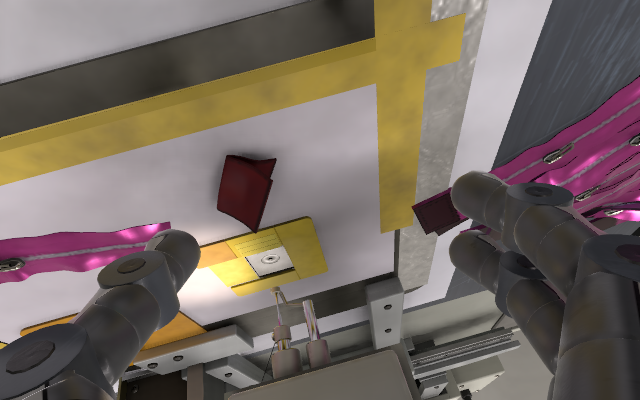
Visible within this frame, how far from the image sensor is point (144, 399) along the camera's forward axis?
327mm

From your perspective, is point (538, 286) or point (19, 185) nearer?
point (538, 286)

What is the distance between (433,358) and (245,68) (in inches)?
18.42

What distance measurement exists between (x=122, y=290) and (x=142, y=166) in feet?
0.223

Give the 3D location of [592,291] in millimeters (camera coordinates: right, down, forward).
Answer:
(47, 16, 61)

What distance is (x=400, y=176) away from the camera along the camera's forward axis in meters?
0.190

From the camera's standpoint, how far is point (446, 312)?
441 mm

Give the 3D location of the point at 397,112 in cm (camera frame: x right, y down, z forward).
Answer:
(3.4, -3.8, 15.4)

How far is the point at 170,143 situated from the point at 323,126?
0.063 metres

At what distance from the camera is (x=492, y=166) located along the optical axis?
0.206 metres

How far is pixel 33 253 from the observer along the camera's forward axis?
17.0cm

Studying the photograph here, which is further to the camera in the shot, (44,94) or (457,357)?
(457,357)

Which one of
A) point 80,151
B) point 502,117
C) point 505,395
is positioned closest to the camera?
point 80,151

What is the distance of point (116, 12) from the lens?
102mm

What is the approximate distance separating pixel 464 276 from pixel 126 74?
322mm

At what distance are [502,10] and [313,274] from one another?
18.9 cm

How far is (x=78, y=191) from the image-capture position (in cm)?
14.8

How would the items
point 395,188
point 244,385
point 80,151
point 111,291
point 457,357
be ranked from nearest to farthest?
point 111,291, point 80,151, point 395,188, point 244,385, point 457,357

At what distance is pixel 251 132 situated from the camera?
145mm

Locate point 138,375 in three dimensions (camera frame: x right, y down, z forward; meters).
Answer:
(-0.171, 0.166, 0.332)

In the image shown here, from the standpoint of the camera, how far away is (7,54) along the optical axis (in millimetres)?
104

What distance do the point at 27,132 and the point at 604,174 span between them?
0.302 meters

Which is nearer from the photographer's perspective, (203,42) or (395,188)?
(203,42)
